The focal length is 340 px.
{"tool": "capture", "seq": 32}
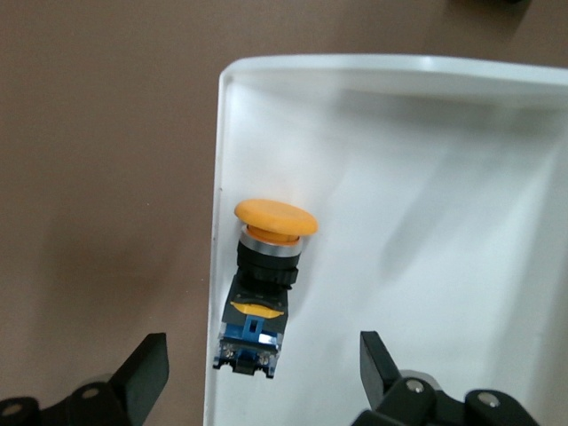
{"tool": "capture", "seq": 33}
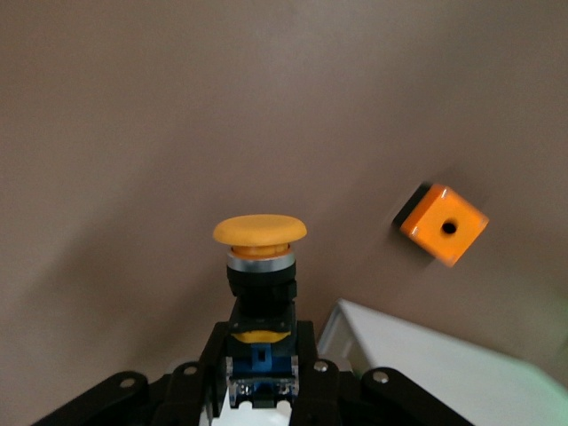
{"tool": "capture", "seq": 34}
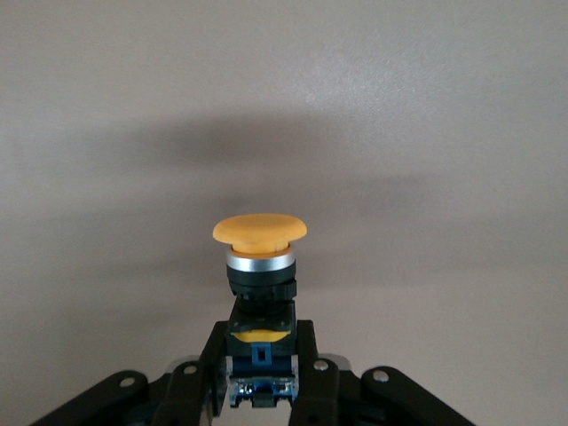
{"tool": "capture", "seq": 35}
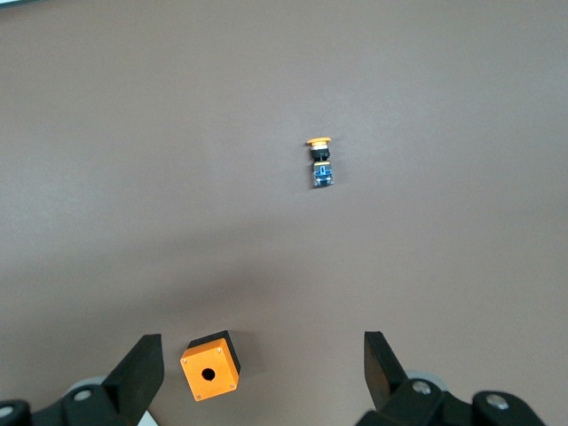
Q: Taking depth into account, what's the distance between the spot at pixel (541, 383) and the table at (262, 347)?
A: Roughly 51.3 centimeters.
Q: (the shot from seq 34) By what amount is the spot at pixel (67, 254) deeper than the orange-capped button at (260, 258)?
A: Roughly 12.2 centimeters.
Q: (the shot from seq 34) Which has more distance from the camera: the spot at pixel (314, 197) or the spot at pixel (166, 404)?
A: The spot at pixel (314, 197).
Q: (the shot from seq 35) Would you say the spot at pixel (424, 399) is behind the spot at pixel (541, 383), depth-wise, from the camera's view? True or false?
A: False.
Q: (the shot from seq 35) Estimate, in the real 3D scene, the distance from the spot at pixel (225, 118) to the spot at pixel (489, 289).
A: Roughly 54.4 centimeters.
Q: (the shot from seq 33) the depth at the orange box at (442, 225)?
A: Roughly 43.8 centimeters.
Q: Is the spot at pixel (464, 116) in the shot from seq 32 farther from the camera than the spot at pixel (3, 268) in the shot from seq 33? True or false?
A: False.
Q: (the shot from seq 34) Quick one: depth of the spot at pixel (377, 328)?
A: Roughly 25.6 centimeters.
